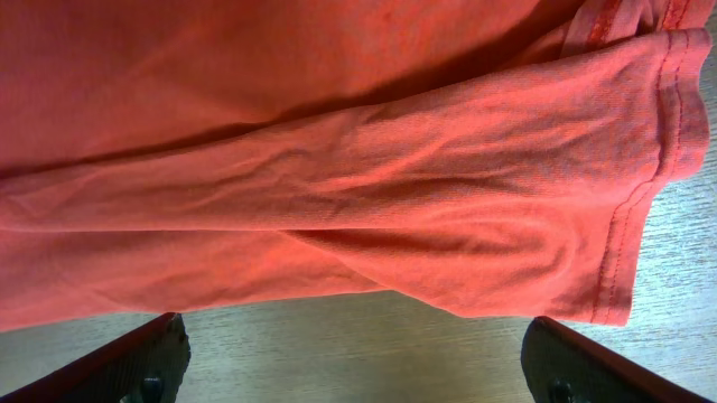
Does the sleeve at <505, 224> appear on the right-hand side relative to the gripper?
Yes
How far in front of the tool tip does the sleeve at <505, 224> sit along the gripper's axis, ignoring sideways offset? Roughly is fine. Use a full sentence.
For the fingertips to be even with the sleeve at <505, 224>, the arm must advance 98 millimeters.
